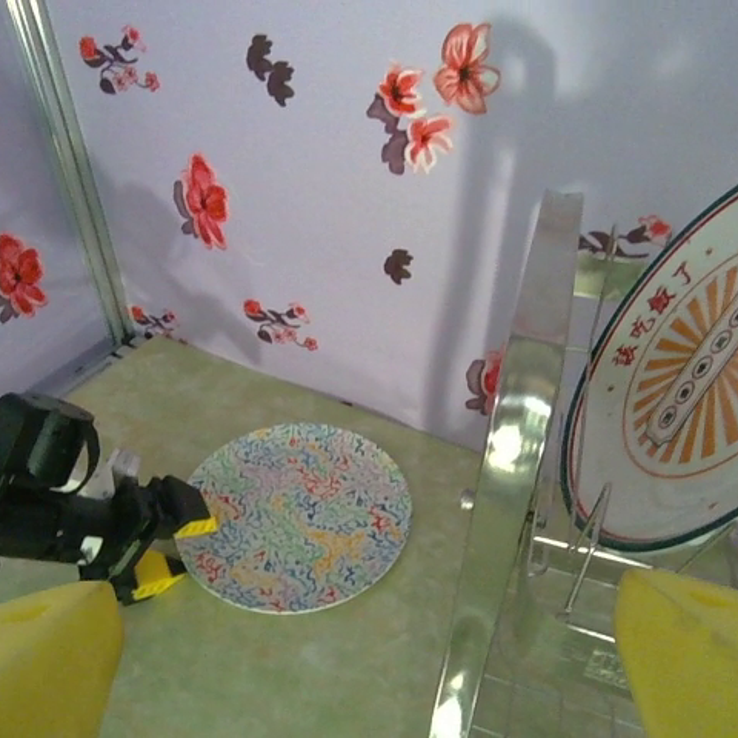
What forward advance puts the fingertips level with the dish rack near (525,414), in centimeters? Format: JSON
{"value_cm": 10.5}
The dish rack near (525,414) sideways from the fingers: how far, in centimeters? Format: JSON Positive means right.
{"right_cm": 5.4}
